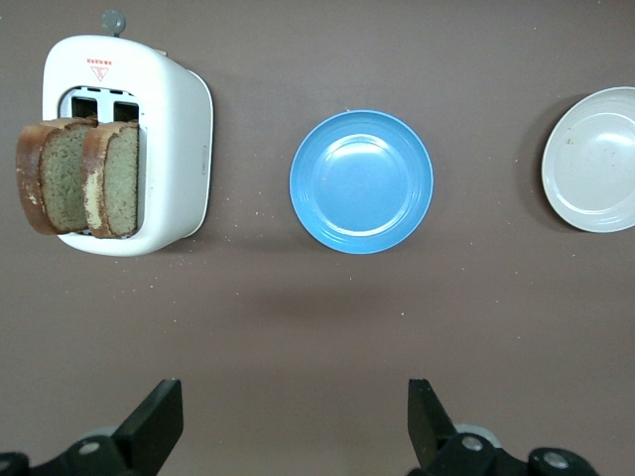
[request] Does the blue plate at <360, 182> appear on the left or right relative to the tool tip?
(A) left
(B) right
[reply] B
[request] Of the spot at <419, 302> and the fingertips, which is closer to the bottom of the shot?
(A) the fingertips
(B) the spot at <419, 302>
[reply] A
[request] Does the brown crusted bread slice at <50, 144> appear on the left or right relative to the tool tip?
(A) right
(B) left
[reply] B
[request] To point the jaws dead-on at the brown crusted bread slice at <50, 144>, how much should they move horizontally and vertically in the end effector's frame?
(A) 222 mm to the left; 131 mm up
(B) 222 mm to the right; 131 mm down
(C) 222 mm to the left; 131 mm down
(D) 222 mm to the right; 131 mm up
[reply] A
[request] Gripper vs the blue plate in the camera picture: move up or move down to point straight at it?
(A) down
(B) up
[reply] B
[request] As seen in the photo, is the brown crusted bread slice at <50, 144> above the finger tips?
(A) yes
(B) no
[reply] A
